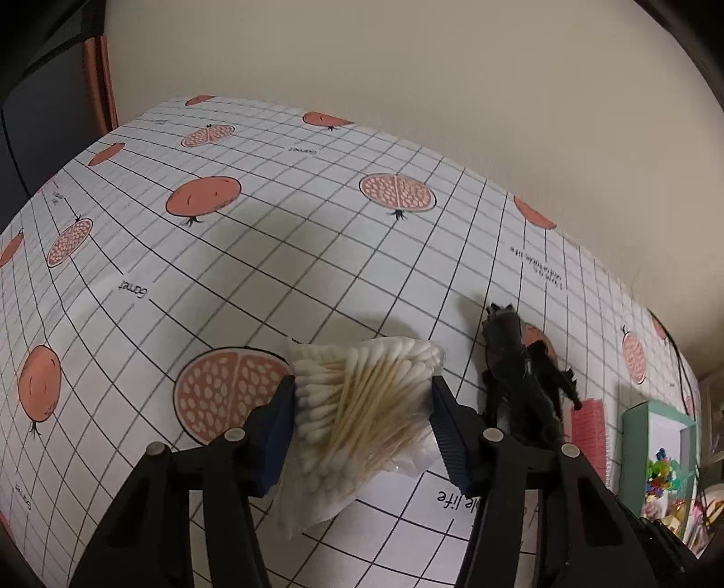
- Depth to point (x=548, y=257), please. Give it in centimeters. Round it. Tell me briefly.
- I'd estimate 24 cm.
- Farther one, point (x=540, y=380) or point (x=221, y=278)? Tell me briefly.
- Point (x=221, y=278) is more distant.
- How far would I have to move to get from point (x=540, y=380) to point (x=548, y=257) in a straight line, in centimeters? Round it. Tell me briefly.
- 18 cm or so.
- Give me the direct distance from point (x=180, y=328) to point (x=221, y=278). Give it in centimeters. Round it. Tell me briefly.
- Roughly 4 cm.
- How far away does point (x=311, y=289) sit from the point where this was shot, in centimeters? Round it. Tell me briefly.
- 17 cm, roughly.
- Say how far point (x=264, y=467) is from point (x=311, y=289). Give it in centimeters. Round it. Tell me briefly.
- Approximately 12 cm.
